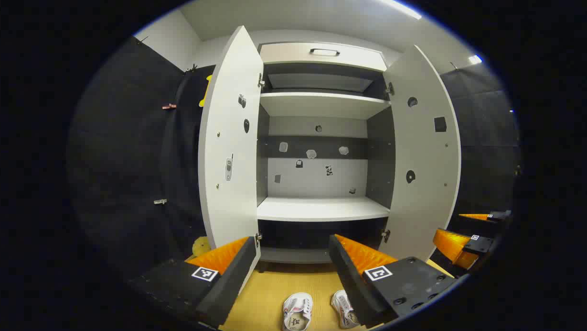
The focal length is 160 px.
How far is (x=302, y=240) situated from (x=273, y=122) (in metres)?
0.610

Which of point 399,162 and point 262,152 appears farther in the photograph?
point 262,152

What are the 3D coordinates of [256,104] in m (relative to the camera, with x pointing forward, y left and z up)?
(0.401, 0.105, 0.200)

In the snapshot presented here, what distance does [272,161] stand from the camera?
2.244ft

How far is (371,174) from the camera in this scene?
2.041ft

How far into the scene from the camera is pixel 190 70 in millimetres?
763

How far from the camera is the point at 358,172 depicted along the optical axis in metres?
0.685

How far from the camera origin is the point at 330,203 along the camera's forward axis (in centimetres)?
56.9

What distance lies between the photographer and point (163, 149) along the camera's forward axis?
70.1 centimetres

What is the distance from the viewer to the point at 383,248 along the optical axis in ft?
1.287

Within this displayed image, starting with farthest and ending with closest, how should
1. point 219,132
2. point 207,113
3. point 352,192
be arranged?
1. point 352,192
2. point 219,132
3. point 207,113

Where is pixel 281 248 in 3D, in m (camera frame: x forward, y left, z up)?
(0.497, 0.043, -0.358)

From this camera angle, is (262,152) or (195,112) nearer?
(262,152)

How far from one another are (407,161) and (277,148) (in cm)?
52.6

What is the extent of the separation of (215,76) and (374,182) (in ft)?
2.212

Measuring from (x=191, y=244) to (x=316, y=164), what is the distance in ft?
3.405

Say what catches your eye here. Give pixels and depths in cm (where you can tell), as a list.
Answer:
- cabinet (322,149): 68.6 cm
- wooden floor (277,288)

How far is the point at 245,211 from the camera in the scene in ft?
1.150
